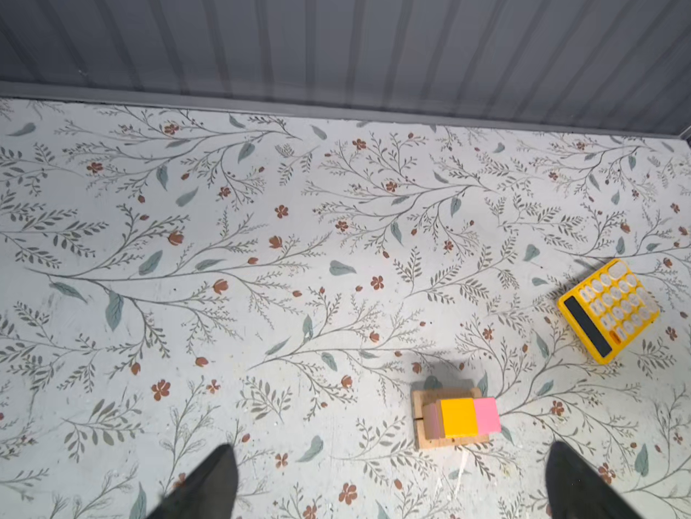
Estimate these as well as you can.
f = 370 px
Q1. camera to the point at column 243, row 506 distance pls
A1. approx. 34.2 centimeters

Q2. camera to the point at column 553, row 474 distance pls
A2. approx. 8.5 centimeters

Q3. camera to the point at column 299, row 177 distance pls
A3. approx. 48.6 centimeters

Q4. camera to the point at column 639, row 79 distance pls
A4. approx. 52.0 centimeters

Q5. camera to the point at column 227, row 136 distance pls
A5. approx. 50.0 centimeters

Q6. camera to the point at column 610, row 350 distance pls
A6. approx. 40.8 centimeters

